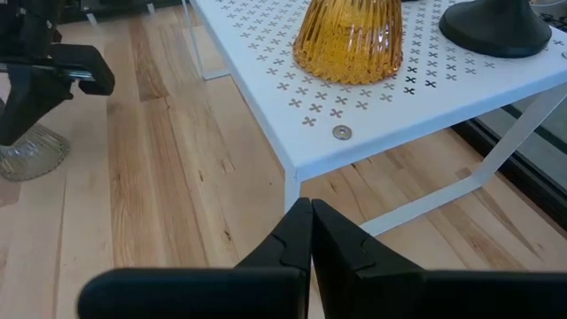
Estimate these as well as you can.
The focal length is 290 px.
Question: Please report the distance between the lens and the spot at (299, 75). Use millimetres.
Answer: Around 170 mm.

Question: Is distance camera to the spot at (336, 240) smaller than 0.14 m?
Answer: Yes.

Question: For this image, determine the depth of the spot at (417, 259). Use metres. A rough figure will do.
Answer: Around 0.26 m.

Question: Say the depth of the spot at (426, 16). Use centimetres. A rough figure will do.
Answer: Around 22 cm.

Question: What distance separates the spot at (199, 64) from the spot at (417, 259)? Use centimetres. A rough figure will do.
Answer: Around 39 cm.

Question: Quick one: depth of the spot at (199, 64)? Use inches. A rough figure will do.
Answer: Around 17 in.

